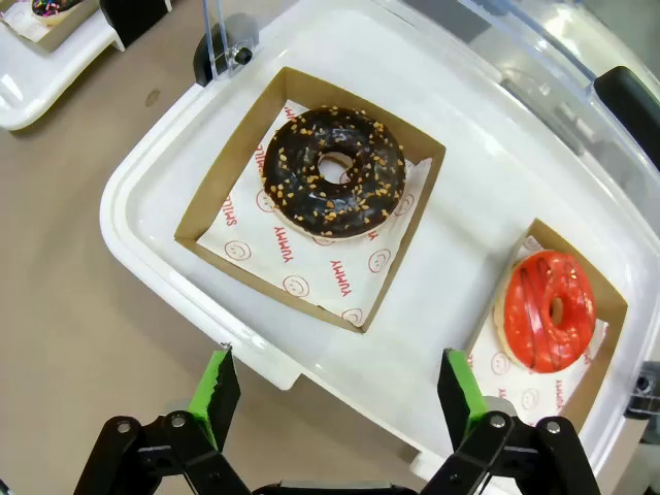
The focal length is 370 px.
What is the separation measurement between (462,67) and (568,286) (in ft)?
0.682

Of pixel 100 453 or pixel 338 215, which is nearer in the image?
pixel 100 453

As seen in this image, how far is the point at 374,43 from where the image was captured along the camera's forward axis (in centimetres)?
28.5

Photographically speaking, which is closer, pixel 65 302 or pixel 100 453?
pixel 100 453

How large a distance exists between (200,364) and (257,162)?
144 millimetres

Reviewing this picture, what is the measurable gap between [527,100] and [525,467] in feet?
1.010

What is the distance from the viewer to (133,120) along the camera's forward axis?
0.253m

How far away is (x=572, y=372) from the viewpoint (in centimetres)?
25.7

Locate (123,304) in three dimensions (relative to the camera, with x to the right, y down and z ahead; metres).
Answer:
(-0.145, 0.035, 0.232)

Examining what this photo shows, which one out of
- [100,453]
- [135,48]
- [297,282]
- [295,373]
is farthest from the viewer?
[135,48]

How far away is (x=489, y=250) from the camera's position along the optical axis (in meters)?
0.265

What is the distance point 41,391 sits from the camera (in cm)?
21.1

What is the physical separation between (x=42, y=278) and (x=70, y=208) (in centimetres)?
5.9

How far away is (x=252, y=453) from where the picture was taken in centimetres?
22.8

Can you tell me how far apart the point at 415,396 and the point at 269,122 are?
0.218 metres

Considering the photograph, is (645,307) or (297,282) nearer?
(297,282)

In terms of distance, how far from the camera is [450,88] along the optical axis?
11.32 inches

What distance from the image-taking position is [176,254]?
0.228 meters

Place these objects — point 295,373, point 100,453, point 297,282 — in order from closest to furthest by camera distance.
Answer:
1. point 100,453
2. point 295,373
3. point 297,282

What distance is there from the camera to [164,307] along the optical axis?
0.236 metres

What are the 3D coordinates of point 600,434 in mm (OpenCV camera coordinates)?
(240, 160, 241)

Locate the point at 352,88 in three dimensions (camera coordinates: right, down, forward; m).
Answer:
(0.017, -0.131, 0.273)

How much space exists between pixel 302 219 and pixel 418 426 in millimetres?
162
